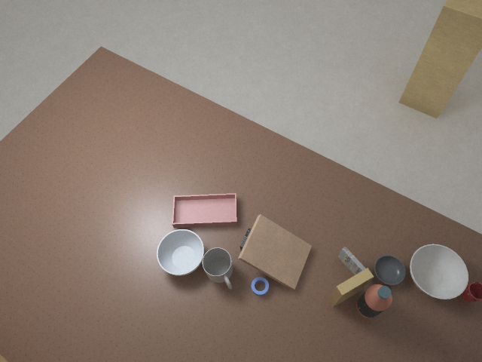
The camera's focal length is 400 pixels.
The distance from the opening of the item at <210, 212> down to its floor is 2.8 centimetres.
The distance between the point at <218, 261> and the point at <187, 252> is 10.2 centimetres.
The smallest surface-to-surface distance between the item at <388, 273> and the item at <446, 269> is 1.3 centimetres.
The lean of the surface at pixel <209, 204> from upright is 90°.
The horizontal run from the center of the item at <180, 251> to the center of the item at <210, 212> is 16.0 centimetres.
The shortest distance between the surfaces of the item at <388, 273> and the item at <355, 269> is 2.7 centimetres.
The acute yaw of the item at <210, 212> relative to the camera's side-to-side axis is 1°.
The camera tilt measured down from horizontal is 62°.
